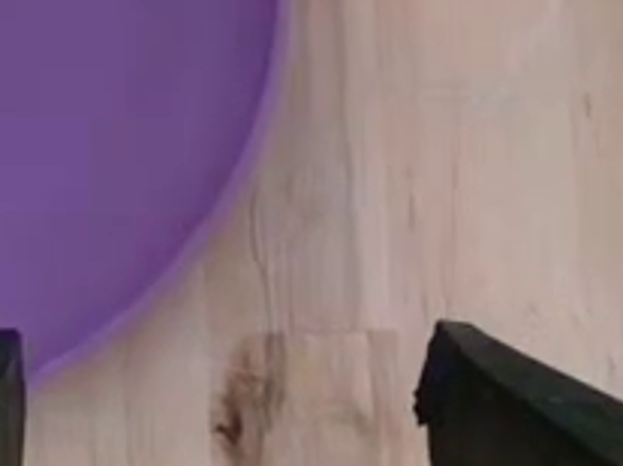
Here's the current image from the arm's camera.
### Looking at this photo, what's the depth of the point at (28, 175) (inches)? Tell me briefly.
It's roughly 9.0 inches from the lens.

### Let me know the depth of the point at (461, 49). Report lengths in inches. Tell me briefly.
9.6 inches.

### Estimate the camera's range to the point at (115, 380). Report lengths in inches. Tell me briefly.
Roughly 8.9 inches from the viewpoint.

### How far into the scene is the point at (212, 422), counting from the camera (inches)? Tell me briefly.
The point at (212, 422) sits about 9.0 inches away.

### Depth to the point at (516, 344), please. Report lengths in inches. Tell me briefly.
9.3 inches or so.

